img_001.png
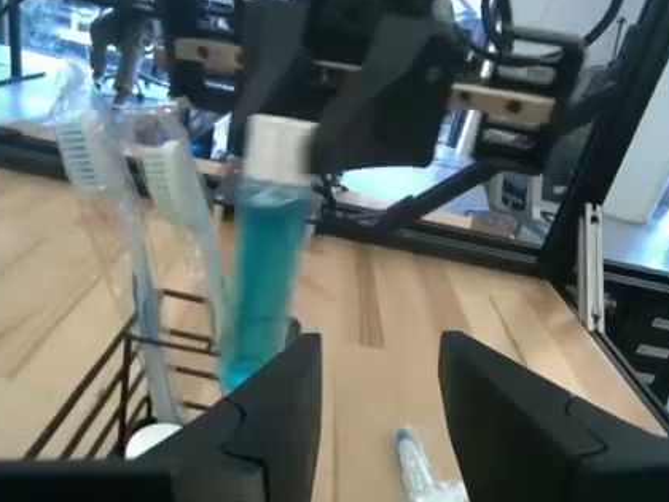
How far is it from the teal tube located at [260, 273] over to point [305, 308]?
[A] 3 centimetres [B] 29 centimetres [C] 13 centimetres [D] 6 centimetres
B
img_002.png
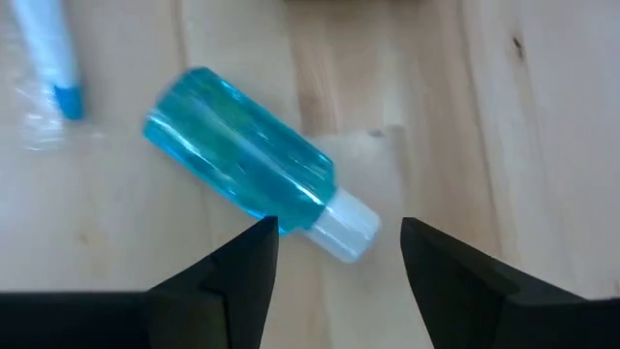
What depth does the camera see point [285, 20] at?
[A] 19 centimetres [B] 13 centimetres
B
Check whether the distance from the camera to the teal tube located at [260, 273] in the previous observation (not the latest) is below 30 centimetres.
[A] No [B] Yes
B
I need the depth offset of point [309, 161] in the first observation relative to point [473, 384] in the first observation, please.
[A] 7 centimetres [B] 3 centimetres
A
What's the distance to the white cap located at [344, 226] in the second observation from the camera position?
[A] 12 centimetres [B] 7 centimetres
A
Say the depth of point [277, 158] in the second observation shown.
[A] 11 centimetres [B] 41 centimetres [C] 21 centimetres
A
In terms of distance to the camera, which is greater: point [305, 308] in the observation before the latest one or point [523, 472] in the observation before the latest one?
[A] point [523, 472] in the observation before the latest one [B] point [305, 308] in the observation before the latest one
B
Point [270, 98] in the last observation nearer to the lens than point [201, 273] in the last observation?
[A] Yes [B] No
B
